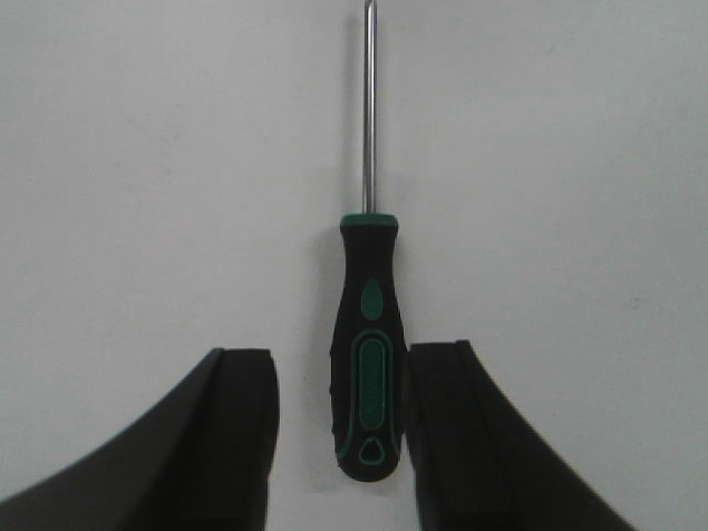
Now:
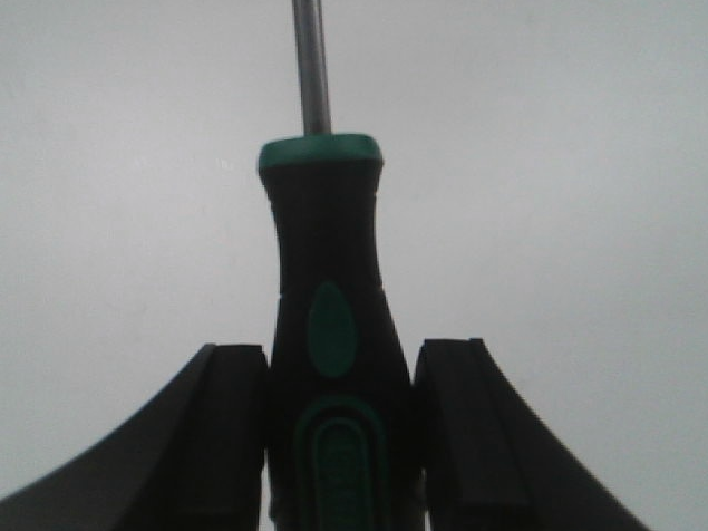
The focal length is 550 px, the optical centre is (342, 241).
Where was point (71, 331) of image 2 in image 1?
[91, 162]
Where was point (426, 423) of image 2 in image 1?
on the gripper
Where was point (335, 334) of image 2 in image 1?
moved
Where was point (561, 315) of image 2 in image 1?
[681, 236]
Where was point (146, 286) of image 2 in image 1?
[186, 120]
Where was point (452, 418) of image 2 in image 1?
on the gripper
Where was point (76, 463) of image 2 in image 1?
on the gripper
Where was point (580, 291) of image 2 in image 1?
out of view
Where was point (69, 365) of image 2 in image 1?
[87, 202]
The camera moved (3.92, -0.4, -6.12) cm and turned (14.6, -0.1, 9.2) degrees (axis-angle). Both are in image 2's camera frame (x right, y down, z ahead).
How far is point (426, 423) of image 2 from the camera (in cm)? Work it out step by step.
In image 1: it moves with the camera, so can't triangulate
Depth ≈ 9.4 cm
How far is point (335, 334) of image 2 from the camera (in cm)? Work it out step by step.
In image 1: it moved, so can't triangulate
Depth ≈ 10.1 cm
